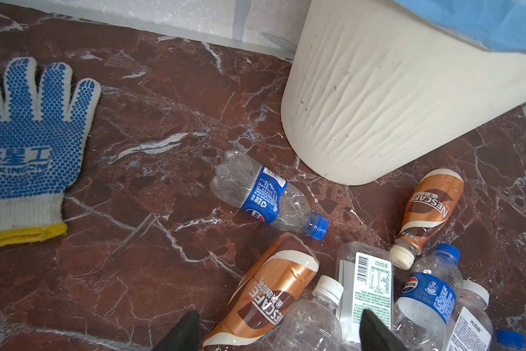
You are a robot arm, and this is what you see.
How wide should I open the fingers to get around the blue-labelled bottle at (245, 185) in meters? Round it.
Roughly 0.06 metres.
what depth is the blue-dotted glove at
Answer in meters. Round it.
Roughly 0.24 metres from the viewpoint.
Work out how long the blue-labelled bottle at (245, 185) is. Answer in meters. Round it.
Probably 0.16 metres.
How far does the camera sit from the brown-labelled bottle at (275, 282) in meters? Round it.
Estimated at 0.23 metres.
